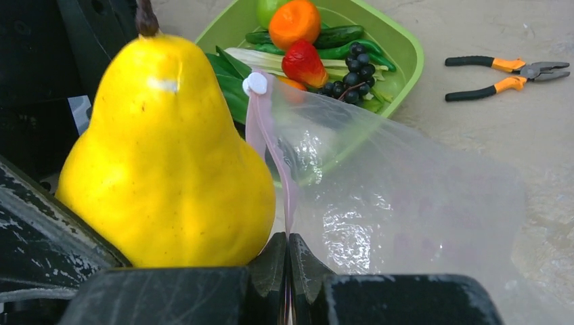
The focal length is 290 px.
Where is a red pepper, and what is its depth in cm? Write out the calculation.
Location: (302, 64)
Opposite edges: (288, 49), (323, 84)
Span in pixels = sqrt((323 - 288)^2 + (84 - 49)^2) = 49 px
Actual span ≈ 7.3 cm
Depth = focal length * actual span / span in pixels = 290 * 7.3 / 49 = 43.2 cm
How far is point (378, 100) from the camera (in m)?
0.445
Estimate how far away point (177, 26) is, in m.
0.684
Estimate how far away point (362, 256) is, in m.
0.356
